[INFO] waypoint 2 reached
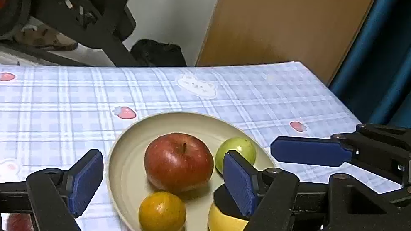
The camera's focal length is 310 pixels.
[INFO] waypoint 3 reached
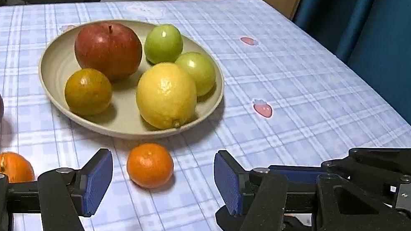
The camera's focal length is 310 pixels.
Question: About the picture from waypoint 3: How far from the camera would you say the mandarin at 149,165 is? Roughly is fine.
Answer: 23 cm or so.

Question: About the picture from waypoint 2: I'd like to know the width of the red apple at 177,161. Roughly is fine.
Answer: Just about 7 cm.

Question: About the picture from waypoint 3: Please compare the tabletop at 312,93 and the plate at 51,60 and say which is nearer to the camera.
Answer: The closer one is the plate.

